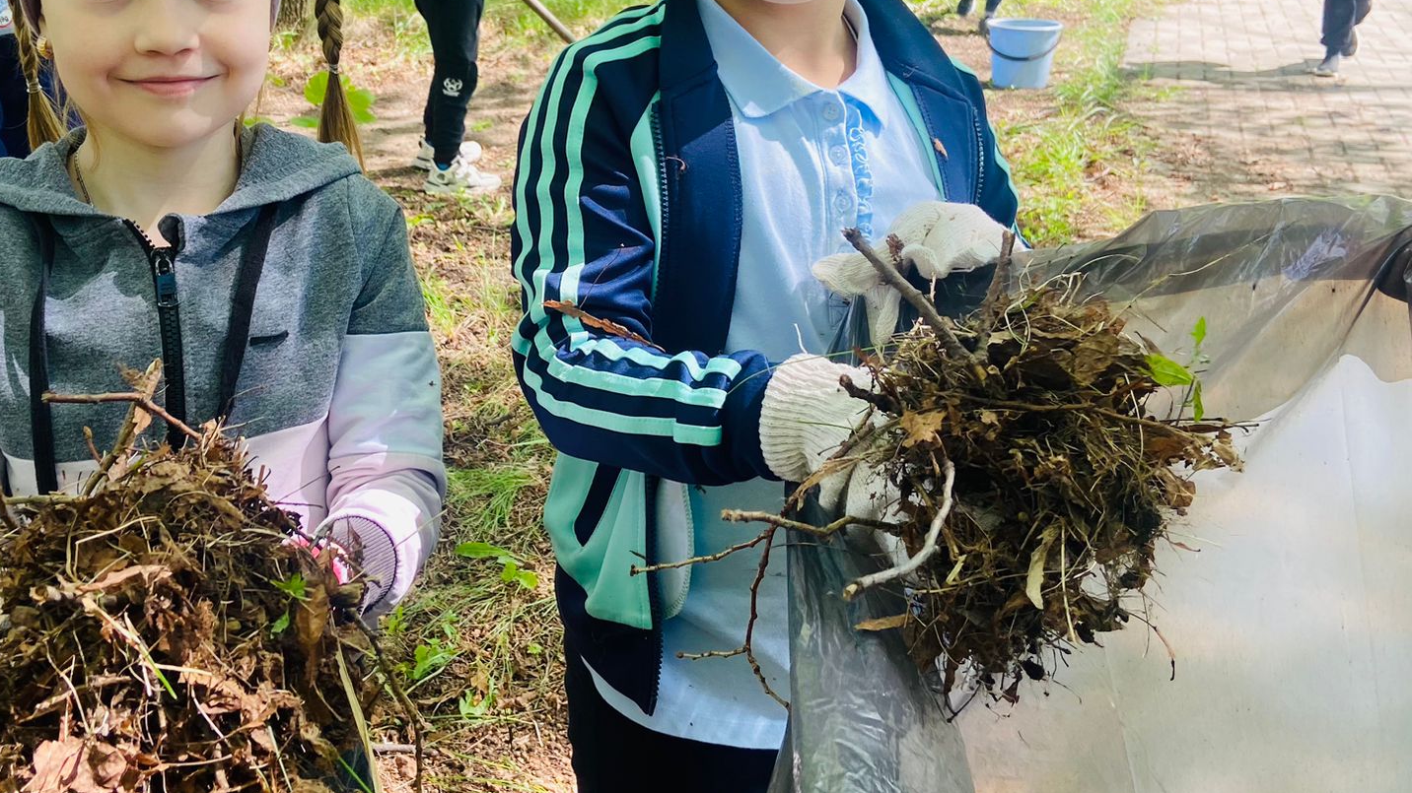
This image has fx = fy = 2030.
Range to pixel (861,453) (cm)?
103 cm

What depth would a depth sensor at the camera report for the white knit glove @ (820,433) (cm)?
107 cm

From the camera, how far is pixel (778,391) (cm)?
109 cm

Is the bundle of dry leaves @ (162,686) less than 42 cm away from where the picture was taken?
no

